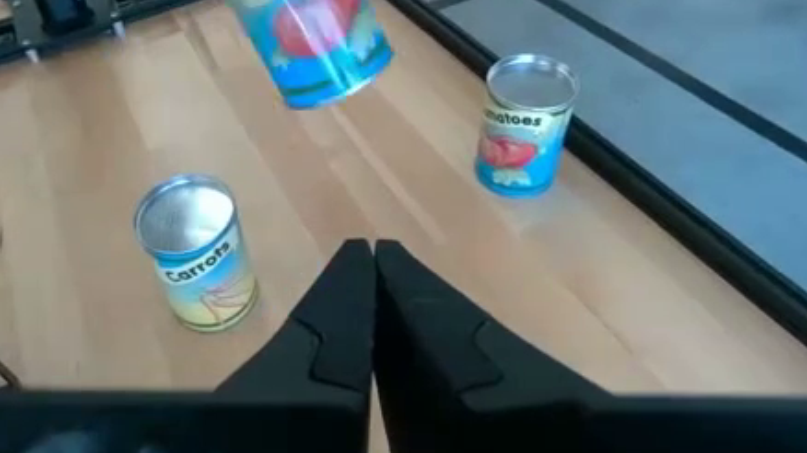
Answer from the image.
Tell me the sideways offset of the blue can near (531,81) relative to the end effector. 0.153 m right.
If the end effector travels 0.2 m straight along where it's pointed, does it stop short of the blue can near (531,81)? Yes or no? Yes.
